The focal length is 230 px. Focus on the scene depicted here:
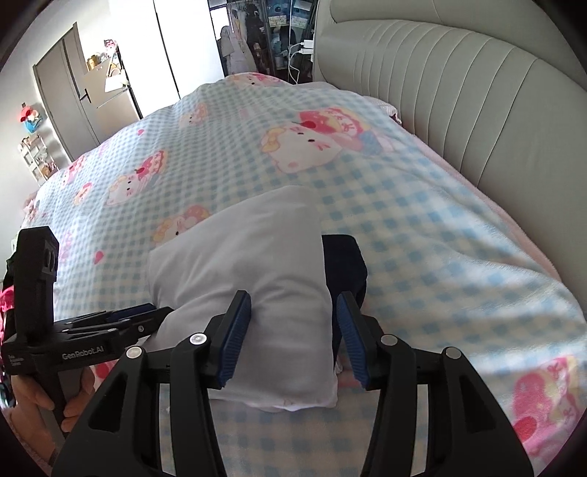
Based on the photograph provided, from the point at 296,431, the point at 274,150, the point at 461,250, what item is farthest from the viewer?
the point at 274,150

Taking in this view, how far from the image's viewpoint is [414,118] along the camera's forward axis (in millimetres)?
373

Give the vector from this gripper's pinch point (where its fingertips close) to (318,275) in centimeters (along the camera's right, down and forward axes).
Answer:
(1.5, -1.5, 0.5)

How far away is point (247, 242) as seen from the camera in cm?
14.6

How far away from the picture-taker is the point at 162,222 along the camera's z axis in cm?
40.8

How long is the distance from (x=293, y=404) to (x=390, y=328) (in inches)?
4.55

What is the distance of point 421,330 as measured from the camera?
16.6cm

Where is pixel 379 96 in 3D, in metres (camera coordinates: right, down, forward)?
(0.227, -0.372, 0.471)

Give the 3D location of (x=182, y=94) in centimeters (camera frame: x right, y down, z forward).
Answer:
(-87.6, -115.6, 137.0)

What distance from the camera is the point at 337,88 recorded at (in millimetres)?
766

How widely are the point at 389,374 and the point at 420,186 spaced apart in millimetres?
247

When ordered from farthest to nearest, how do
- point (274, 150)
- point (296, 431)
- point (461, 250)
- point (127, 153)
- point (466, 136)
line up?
point (127, 153) → point (274, 150) → point (466, 136) → point (461, 250) → point (296, 431)

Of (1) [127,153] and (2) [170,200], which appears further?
(1) [127,153]

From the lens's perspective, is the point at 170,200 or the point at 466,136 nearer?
the point at 466,136

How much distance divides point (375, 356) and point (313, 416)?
131mm

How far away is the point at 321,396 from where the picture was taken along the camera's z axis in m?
0.11

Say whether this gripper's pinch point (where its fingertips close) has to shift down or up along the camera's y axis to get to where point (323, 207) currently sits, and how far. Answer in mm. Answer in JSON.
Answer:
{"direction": "up", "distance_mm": 79}

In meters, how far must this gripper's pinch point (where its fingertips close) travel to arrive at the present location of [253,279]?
0.03

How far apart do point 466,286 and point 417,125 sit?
0.37 meters

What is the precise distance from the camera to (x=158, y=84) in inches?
48.92

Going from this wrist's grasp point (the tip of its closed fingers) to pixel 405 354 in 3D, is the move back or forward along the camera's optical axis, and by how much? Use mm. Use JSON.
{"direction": "back", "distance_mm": 64}

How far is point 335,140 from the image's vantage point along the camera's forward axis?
354 millimetres

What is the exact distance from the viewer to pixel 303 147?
36.3 cm

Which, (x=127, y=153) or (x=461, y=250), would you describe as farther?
(x=127, y=153)

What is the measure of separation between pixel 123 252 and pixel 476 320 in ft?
1.85

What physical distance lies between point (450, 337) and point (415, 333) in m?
0.04

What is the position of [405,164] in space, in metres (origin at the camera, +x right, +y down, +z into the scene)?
(0.159, -0.105, 0.275)
